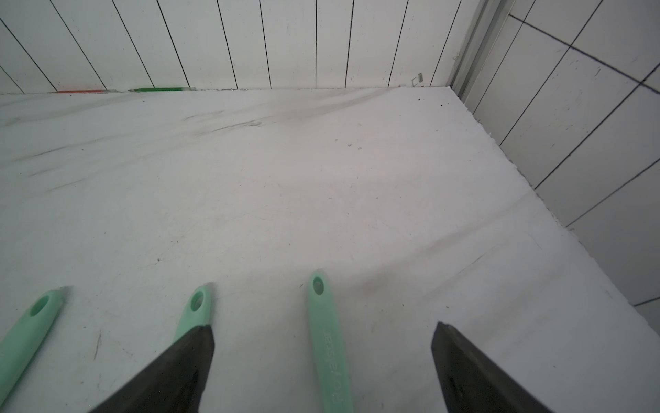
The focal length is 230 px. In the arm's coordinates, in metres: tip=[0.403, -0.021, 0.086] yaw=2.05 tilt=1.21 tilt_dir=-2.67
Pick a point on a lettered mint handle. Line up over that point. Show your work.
Lettered mint handle: pixel (330, 357)
Spot straight below the gripper: (318, 369)
Error right in the image ≈ 0.008 m
Error up in the image ≈ 0.006 m
Image right, in the arm's axes = (cos(yaw), sin(yaw)) = (cos(2.05), sin(2.05)) = (-0.461, 0.887)
Image up, in the arm's axes = (-sin(yaw), cos(yaw)) = (-0.887, -0.461)
Move = error right × image right + error up × image up = 0.008 × (-0.461, 0.887) + 0.006 × (-0.887, -0.461) = (-0.009, 0.004) m
Target = tip + move = (0.403, -0.021) + (-0.009, 0.004) = (0.394, -0.017) m
Length of the move = √((-0.009)² + 0.004²) = 0.010 m
Lined up before the move (within 0.02 m)? 0.010 < 0.02, so yes
